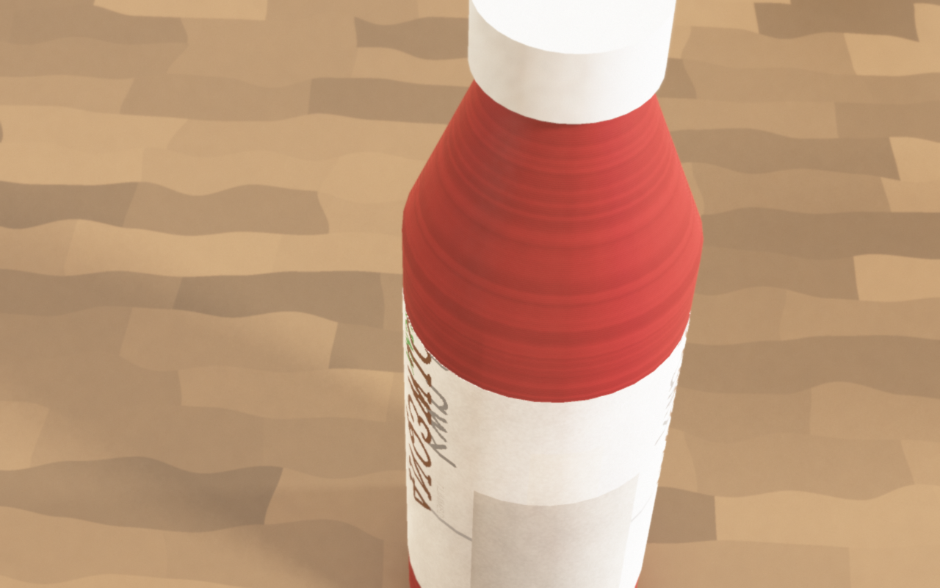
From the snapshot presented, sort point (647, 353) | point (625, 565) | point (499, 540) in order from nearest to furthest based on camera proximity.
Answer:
point (647, 353) → point (499, 540) → point (625, 565)

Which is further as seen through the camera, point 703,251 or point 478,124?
point 703,251

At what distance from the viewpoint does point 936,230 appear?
41.7 centimetres

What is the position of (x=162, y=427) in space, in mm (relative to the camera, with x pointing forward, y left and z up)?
(367, 74, -32)

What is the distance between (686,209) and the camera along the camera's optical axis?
0.25 m

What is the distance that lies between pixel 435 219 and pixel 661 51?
0.155 feet

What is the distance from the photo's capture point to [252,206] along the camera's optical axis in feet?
1.37

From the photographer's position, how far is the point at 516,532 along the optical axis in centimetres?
28.2

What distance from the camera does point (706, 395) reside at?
377mm

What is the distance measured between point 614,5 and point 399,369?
17.8 centimetres

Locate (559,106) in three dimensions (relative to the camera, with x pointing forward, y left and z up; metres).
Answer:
(0.218, -0.013, 0.027)

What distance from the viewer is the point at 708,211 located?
42.0 cm

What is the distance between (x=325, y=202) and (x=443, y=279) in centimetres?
18.0

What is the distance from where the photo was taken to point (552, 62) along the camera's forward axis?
21.2 cm

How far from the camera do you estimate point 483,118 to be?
0.23 m

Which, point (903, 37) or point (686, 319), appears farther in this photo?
point (903, 37)
